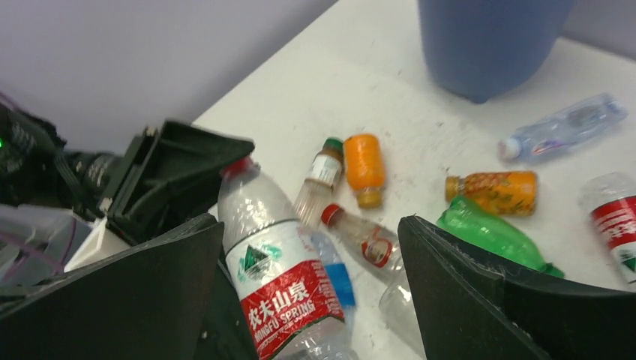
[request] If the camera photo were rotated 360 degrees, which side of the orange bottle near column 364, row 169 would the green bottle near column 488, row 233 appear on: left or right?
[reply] Right
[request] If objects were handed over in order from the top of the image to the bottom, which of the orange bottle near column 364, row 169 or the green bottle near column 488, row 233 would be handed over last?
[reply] The green bottle
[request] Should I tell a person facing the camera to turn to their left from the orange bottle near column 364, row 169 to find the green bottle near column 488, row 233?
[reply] Yes
